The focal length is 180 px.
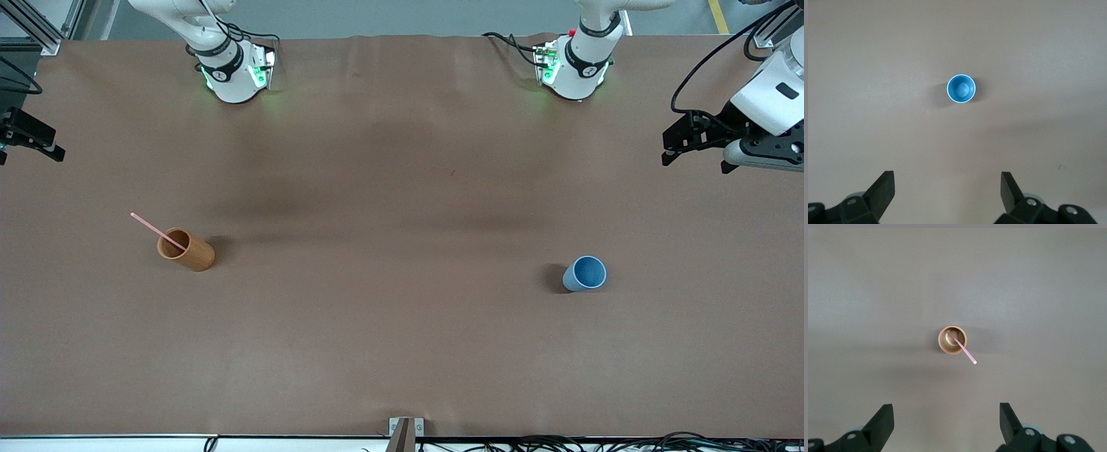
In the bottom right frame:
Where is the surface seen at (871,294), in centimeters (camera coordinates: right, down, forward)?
(-30.5, -16.2, 62.7)

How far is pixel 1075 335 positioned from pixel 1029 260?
300 millimetres

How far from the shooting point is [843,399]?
67.8 cm

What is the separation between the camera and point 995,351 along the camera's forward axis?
0.635 m

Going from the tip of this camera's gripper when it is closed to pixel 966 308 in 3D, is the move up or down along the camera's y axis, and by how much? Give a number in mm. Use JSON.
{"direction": "up", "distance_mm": 169}

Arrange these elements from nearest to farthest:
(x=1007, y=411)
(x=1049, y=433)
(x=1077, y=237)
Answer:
(x=1007, y=411), (x=1077, y=237), (x=1049, y=433)

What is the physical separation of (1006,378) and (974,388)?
119 mm

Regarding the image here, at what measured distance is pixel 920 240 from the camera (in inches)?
23.59

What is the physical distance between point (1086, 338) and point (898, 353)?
660mm

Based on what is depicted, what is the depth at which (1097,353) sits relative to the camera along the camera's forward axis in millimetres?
624

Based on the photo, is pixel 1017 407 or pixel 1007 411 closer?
pixel 1007 411

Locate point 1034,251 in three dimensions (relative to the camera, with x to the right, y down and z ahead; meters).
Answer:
(0.251, -0.296, 0.591)

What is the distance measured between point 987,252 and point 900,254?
0.958 feet

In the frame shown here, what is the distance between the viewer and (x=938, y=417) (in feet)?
2.209

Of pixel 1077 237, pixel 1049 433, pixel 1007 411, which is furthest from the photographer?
pixel 1049 433

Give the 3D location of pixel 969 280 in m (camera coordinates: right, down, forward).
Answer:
(0.036, -0.202, 0.609)

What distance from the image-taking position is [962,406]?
2.180 feet

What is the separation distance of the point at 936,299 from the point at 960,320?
111mm

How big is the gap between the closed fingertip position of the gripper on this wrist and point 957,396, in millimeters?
517

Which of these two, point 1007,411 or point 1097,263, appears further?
point 1097,263

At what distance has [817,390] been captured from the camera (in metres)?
0.678

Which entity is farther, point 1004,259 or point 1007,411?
point 1004,259

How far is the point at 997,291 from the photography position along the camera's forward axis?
2.002 ft

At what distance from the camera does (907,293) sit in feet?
2.040

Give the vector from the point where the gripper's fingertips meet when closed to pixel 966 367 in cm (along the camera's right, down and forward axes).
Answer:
(4.1, 3.7, 48.2)

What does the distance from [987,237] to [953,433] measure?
2.311 ft

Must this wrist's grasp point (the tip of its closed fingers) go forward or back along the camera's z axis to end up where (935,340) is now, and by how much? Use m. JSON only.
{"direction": "forward", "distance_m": 0.474}
